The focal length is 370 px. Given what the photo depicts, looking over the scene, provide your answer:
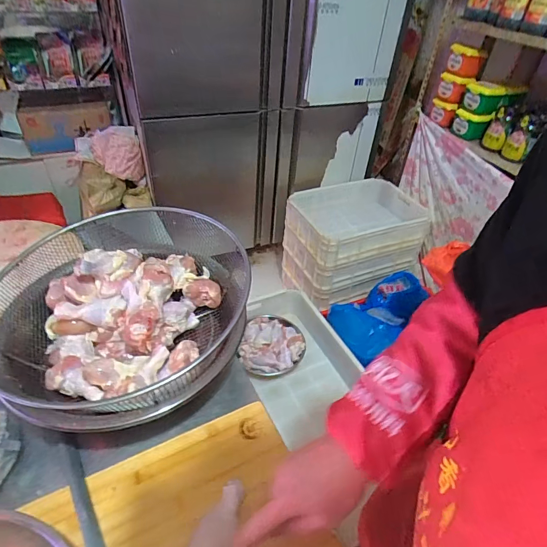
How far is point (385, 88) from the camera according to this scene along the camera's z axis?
1796 mm

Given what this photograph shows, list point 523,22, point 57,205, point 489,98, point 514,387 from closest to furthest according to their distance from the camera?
point 514,387, point 523,22, point 489,98, point 57,205

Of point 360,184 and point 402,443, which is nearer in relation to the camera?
point 402,443

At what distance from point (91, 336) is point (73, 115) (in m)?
1.439

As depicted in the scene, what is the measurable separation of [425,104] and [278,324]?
1240 millimetres

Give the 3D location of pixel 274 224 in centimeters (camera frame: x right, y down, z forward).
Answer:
(0.5, -30.6, 231.9)

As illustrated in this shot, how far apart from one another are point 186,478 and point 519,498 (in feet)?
1.467

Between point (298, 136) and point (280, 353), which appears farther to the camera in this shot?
point (298, 136)

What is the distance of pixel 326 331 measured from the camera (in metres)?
1.332

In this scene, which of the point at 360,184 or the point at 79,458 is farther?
the point at 360,184

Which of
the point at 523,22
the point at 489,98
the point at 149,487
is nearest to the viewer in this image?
the point at 149,487

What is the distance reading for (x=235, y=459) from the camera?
0.542m

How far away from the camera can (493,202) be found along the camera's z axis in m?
1.432

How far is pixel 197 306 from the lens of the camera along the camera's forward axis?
67.3 cm

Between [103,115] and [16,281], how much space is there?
1396 mm

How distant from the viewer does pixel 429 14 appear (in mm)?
1891

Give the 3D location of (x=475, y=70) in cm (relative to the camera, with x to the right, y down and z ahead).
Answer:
(84.0, -84.6, 154.9)

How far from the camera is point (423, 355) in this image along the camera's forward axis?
15.44 inches

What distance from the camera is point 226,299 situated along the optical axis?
66.9 centimetres

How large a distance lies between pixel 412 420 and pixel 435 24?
2.279m

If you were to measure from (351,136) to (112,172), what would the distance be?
1.139m

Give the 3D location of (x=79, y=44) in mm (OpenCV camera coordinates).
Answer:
(-881, -1037, 1687)

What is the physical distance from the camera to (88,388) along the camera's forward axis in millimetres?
545
